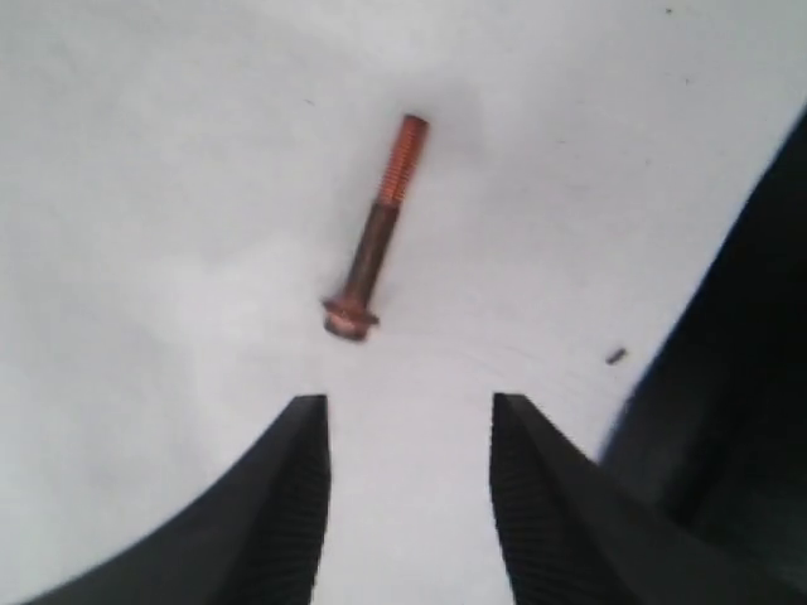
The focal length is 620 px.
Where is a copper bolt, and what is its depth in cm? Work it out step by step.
Position in the image: (348, 320)
Edge pixels: (344, 336), (396, 139)
Size in pixels = √((396 − 344)² + (336 − 139)²) = 204 px
Real size ≈ 7.2 cm
Depth = focal length × real size / size in pixels = 620 × 7.2 / 204 = 21.9 cm
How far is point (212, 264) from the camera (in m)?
0.218
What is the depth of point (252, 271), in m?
0.219
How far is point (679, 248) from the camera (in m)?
0.230
